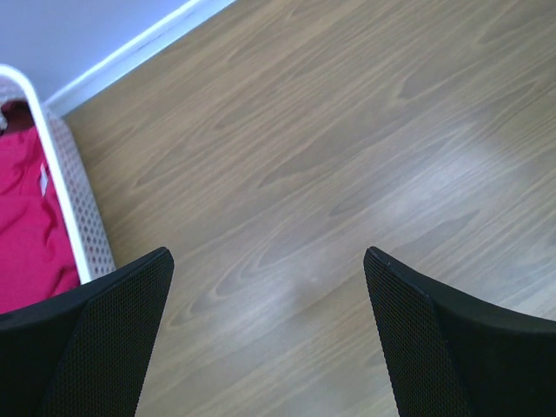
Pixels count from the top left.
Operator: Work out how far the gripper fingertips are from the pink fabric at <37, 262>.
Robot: Roughly 314 mm.
